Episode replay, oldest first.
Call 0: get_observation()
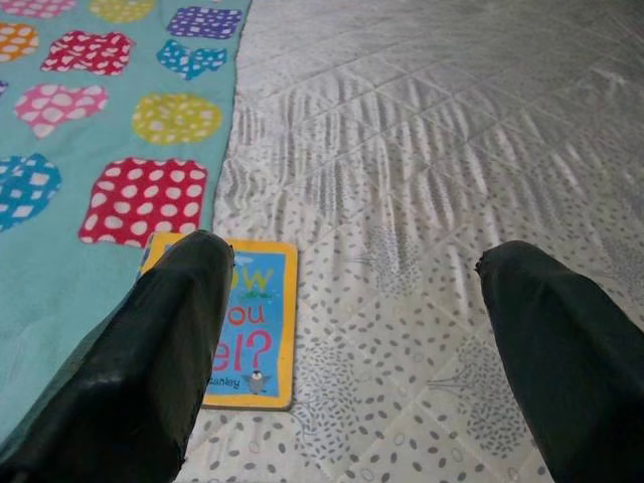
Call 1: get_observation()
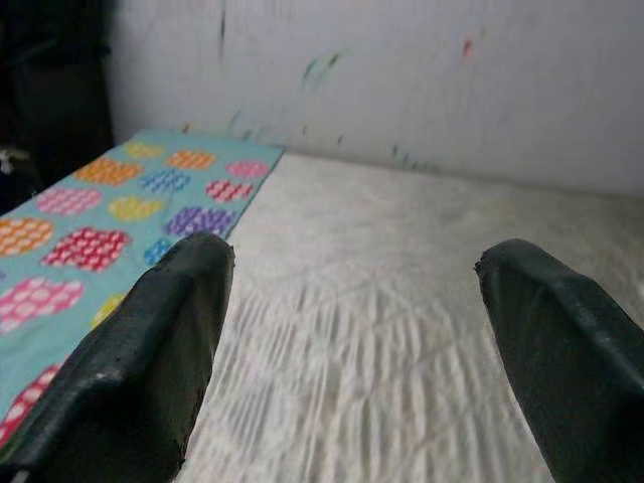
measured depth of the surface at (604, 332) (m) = 0.063
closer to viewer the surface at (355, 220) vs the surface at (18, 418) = surface at (18, 418)
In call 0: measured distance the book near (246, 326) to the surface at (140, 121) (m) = 0.378
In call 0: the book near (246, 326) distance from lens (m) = 0.418
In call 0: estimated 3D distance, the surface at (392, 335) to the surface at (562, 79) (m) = 0.726
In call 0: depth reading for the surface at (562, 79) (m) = 0.837
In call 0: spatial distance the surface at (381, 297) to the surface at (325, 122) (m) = 0.327
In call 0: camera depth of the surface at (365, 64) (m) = 0.785
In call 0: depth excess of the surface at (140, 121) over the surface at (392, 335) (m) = 0.177
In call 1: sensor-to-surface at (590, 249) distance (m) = 1.028
